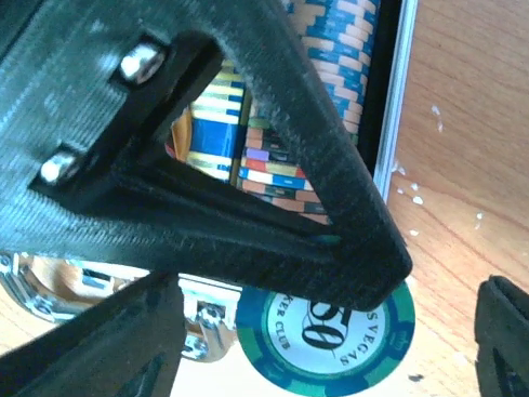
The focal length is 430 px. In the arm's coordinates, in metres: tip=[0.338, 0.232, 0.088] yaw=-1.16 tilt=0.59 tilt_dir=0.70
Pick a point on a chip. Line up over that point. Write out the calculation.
Chip: at (318, 349)
Spot straight below the gripper: (335, 289)
Error right in the image ≈ -0.004 m
Error up in the image ≈ -0.014 m
Image right, in the arm's axes = (cos(yaw), sin(yaw)) = (cos(-1.16), sin(-1.16)) = (0.399, -0.917)
Image up, in the arm's axes = (-sin(yaw), cos(yaw)) = (0.917, 0.399)
Move = error right × image right + error up × image up = -0.004 × (0.399, -0.917) + (-0.014) × (0.917, 0.399) = (-0.014, -0.002) m
Target = tip + move = (0.338, 0.232) + (-0.014, -0.002) = (0.324, 0.230) m
Distance to move = √((-0.014)² + (-0.002)²) = 0.014 m
Already lined up (within 0.02 m)? 0.014 < 0.02, so yes
